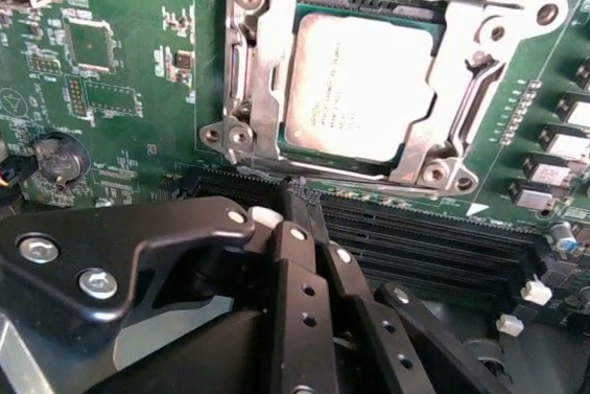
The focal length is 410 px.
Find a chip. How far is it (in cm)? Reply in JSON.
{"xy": [362, 82], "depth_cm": 12.6}
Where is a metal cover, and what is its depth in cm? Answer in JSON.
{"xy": [258, 87], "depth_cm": 13.4}
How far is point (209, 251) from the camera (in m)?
0.11
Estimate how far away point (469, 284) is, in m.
0.17
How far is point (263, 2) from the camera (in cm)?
11.9
